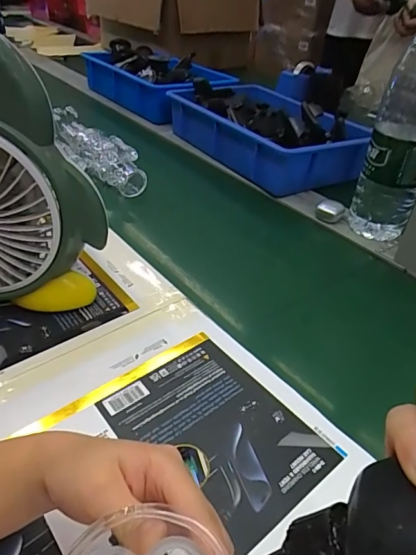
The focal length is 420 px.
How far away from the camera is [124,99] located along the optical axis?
3.606 ft

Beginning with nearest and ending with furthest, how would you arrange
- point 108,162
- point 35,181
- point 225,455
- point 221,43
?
point 225,455
point 35,181
point 108,162
point 221,43

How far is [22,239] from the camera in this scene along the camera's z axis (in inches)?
17.29

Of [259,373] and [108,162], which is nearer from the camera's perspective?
[259,373]

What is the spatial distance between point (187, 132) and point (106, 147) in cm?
24.0

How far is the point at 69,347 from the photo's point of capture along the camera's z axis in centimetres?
45.6

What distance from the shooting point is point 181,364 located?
0.446 metres

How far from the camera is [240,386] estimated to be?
425mm

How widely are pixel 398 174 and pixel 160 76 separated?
0.692m

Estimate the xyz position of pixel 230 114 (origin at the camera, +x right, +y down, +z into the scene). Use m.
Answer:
(0.044, -0.319, 0.830)

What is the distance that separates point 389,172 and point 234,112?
1.182ft

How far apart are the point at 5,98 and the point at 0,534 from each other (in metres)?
0.343

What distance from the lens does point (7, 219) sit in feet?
1.393

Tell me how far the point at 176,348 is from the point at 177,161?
1.466 ft

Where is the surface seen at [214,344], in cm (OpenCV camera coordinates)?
(0.7, 7.3, 46.5)

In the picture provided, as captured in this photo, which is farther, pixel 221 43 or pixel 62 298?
pixel 221 43

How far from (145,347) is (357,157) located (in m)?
0.564

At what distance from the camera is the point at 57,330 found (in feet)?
1.561

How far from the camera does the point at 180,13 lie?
135.6 cm

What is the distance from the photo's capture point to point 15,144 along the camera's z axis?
388 millimetres

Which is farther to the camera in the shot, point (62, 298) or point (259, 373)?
point (62, 298)

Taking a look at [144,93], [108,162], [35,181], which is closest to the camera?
[35,181]

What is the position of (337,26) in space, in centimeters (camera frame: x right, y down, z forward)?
(50.2, -97.0, 163.6)
